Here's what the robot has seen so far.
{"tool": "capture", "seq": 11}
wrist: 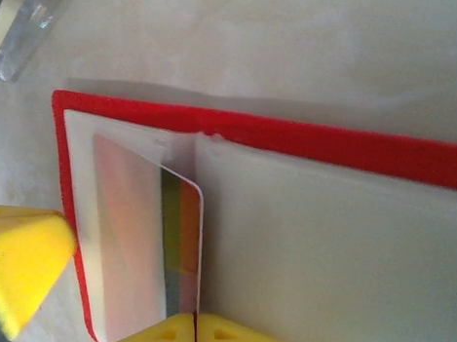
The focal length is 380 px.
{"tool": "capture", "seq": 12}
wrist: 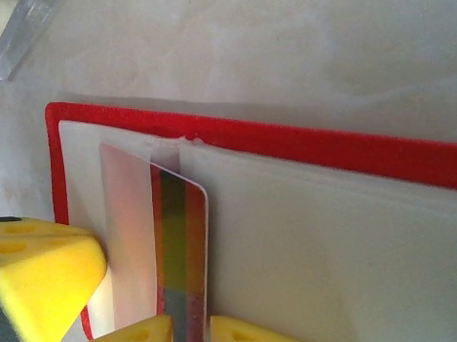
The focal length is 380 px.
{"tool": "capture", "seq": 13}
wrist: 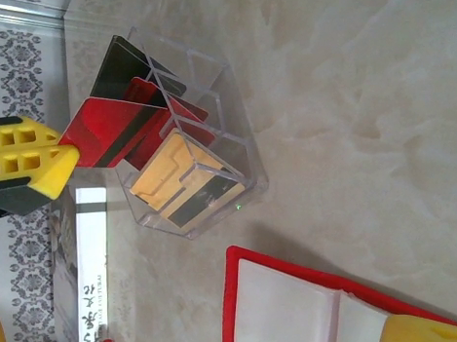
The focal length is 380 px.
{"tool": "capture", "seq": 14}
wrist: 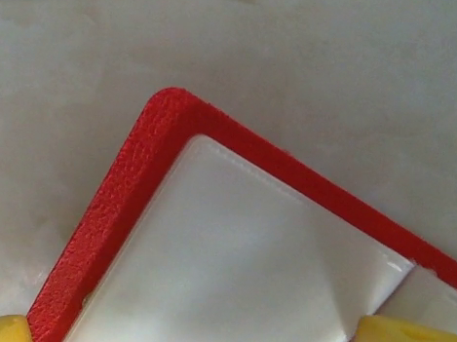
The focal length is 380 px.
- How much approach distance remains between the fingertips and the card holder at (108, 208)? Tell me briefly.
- 0.8 centimetres forward.
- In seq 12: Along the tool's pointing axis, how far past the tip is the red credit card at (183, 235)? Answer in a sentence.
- The red credit card at (183, 235) is 1.2 centimetres ahead.
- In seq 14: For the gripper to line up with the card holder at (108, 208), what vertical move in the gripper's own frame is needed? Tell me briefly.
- Around 3.1 centimetres up, I think.
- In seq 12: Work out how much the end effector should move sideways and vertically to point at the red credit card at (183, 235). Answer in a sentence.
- Translate 0.2 centimetres to the left and 2.1 centimetres up.
